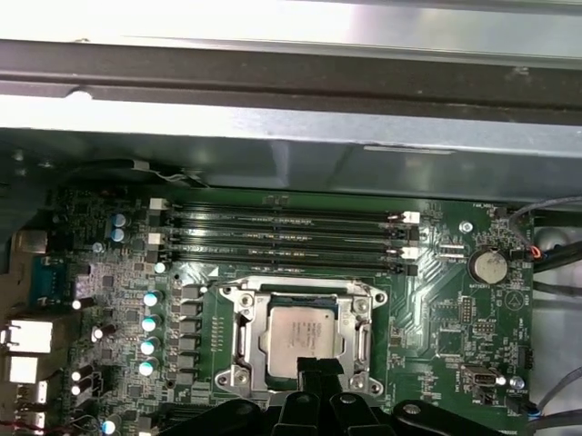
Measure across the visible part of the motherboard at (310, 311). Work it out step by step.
Real size ~ 30.3 cm
Opposite edges: (32, 311), (531, 311)
Size in pixels = 531 - 32 = 499 px
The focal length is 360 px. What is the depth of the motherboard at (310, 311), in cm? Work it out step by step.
Distance = focal length * real size / size in pixels = 360 * 30.3 / 499 = 21.9 cm
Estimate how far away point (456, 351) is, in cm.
22.1
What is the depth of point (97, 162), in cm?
16.8
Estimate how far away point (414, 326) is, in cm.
22.2
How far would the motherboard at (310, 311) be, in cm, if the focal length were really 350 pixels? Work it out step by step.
Distance = focal length * real size / size in pixels = 350 * 30.3 / 499 = 21.3 cm
